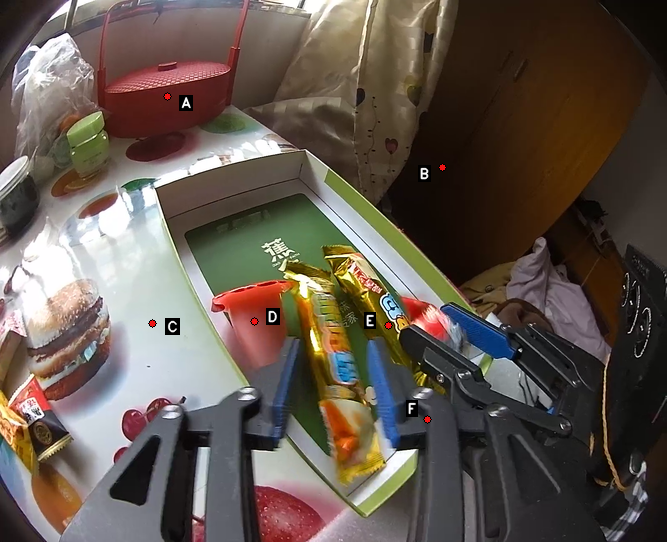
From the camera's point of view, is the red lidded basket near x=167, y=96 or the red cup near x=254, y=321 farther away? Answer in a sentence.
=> That would be the red lidded basket.
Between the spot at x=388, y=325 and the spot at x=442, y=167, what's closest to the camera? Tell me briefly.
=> Going with the spot at x=388, y=325.
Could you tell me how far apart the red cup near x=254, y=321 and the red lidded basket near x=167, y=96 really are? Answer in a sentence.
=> My estimate is 31.8 cm.
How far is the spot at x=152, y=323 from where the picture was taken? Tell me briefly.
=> 13.4 cm or so.
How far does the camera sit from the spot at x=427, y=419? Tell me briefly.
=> Close to 6.5 cm.
